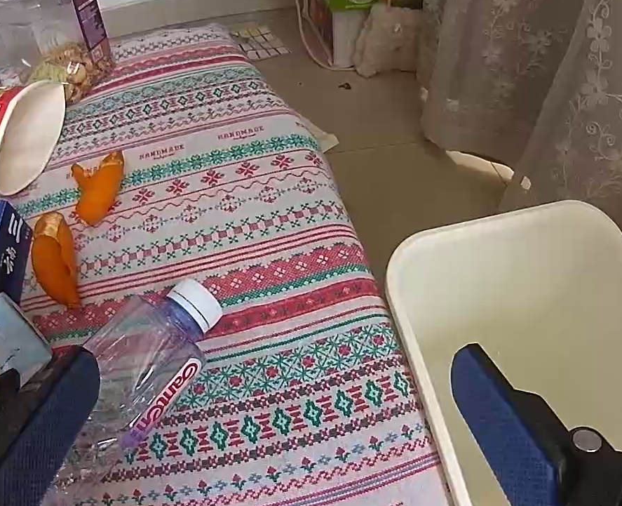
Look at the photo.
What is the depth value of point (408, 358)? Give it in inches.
9.8 inches

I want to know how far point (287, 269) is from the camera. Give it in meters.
0.282 meters

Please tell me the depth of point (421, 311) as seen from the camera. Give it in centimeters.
34.1 centimeters

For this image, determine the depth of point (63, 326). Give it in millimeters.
255 millimeters

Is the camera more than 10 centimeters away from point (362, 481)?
yes

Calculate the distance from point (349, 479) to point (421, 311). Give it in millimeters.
167 millimeters

